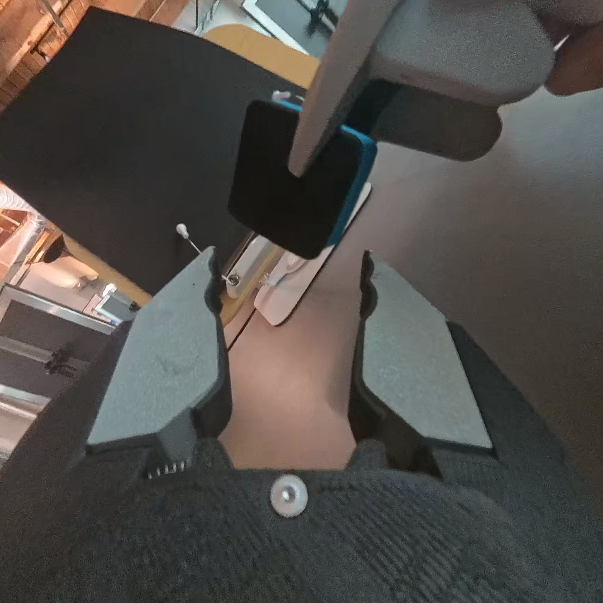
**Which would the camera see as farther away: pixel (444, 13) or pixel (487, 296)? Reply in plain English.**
Checking pixel (444, 13) against pixel (487, 296), the farther from the camera turns out to be pixel (487, 296).

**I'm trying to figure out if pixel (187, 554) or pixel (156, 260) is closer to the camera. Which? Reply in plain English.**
Between pixel (187, 554) and pixel (156, 260), the one more in the foreground is pixel (187, 554).

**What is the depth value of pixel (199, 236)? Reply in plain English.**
The estimated depth of pixel (199, 236) from the camera is 12.8 in.

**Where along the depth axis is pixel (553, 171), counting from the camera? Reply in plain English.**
The estimated depth of pixel (553, 171) from the camera is 7.4 in.

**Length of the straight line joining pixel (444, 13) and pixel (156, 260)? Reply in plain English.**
The real-world distance between pixel (444, 13) and pixel (156, 260) is approximately 12.4 in.

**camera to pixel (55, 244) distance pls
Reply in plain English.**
Pixel (55, 244) appears at a camera distance of 119.1 in.

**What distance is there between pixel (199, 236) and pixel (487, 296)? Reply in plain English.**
The 3D distance between pixel (199, 236) and pixel (487, 296) comes to 10.5 in.

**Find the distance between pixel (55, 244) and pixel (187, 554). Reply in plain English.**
The estimated distance from pixel (187, 554) to pixel (55, 244) is 154.8 in.

